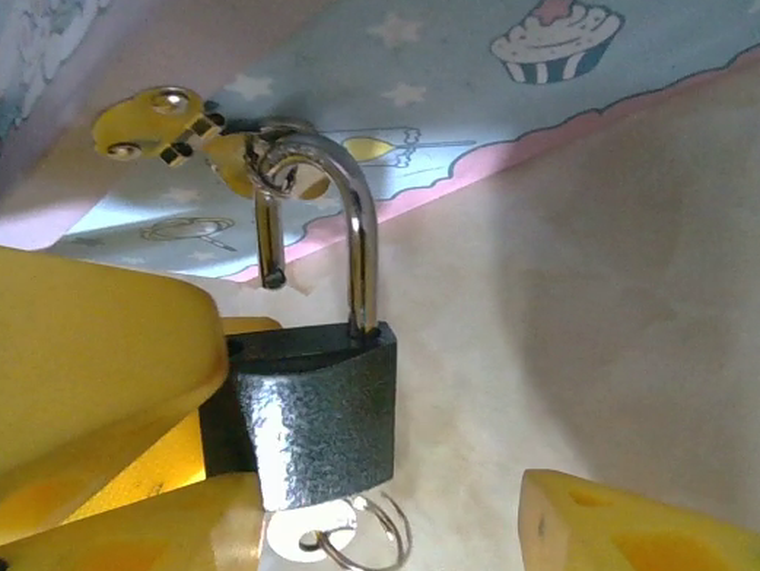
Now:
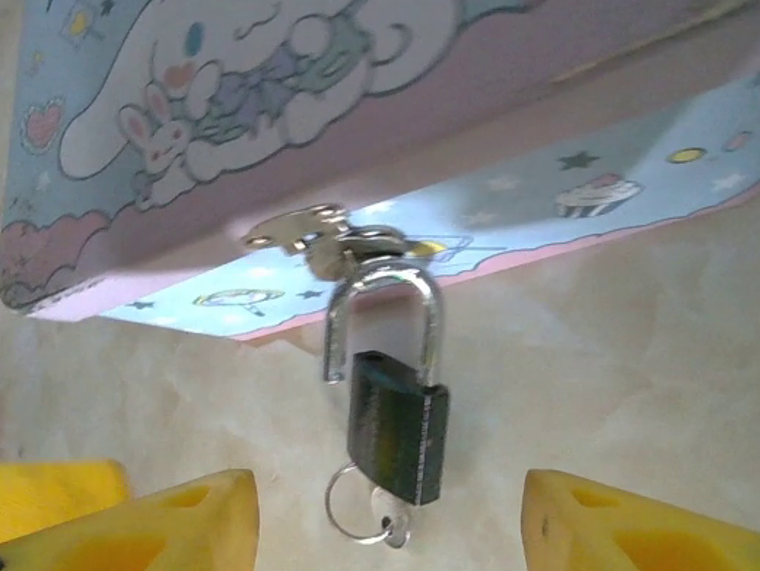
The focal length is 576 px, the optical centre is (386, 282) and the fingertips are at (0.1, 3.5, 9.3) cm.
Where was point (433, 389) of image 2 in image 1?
[372, 335]
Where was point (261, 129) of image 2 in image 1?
out of view
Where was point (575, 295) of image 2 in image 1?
[579, 199]
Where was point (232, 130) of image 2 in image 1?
[71, 11]
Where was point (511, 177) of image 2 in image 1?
[402, 17]
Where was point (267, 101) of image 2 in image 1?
out of view
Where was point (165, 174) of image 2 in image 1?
[32, 81]
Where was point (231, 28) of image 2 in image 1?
out of view
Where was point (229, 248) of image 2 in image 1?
[98, 162]
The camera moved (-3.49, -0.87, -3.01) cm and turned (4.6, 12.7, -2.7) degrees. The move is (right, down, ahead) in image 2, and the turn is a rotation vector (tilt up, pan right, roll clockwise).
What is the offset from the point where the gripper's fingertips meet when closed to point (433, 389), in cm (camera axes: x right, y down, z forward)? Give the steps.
Match in image 1: (372, 335)
Lens distortion: small
Without the rotation = (372, 335) rotated by (-4.6, -12.7, 2.7) degrees = (237, 381)
Parallax in x = 237 - 433 = -196 px
Pixels from centre = 237 - 386 = -149 px
Depth = (focal length * move right - pixels from centre * move ahead) / parallax = (576 * (-3.49) - (-149) * (-3.01)) / (-196) = (-2010.24 - 448.49) / (-196) = -2458.73 / (-196) = 12.5 cm
Right of the camera = (x - centre x) * depth / focal length = (433 - 386) * 12.5 / 576 = 1.0 cm
Down from the camera = (y - centre y) * depth / focal length = (389 - 282) * 12.5 / 576 = 2.3 cm
From the fingertips = (right, down, depth) - fingertips = (1.0, 2.3, 12.5) - (0.1, 3.5, 9.3) = (0.9, -1.2, 3.2) cm
If I closed now, would that point be between the fingertips? no
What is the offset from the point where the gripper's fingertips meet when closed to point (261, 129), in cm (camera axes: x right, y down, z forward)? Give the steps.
Match in image 1: out of view, so can't triangulate
Depth by eye ~ 10.2 cm
Right of the camera = (x - centre x) * depth / focal length = (261 - 386) * 10.2 / 576 = -2.2 cm
Down from the camera = (y - centre y) * depth / focal length = (129 - 282) * 10.2 / 576 = -2.7 cm
From the fingertips = (right, down, depth) - fingertips = (-2.2, -2.7, 10.2) - (0.1, 3.5, 9.3) = (-2.3, -6.2, 0.9) cm
If I closed now, would that point be between the fingertips? no
